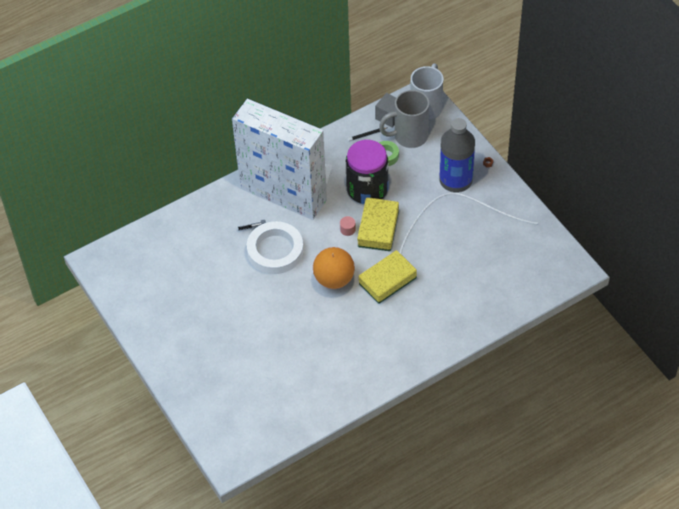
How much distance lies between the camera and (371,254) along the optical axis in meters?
3.200

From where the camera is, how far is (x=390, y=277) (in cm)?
313.1

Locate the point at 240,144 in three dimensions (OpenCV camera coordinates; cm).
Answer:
(-19.5, -21.6, 317.6)

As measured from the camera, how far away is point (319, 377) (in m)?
3.040

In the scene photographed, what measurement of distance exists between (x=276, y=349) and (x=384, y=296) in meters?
0.234

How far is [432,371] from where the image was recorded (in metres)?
3.042

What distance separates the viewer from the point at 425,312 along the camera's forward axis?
3.118 m

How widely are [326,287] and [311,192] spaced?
19.4cm

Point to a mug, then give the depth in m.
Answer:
[409,119], 3.279 m

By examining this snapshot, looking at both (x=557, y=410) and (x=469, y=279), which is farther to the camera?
(x=557, y=410)

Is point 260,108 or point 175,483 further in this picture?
point 175,483

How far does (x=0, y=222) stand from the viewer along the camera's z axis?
4032mm

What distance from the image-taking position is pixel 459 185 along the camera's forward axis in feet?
10.713

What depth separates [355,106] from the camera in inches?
166.27

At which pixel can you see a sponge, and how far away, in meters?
(387,276), 3.132 meters

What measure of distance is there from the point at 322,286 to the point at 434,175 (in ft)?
1.161

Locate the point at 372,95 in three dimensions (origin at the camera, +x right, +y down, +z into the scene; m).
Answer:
(0.086, -0.418, 4.244)

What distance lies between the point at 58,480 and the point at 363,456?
149.7 centimetres

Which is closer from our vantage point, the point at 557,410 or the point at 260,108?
the point at 260,108
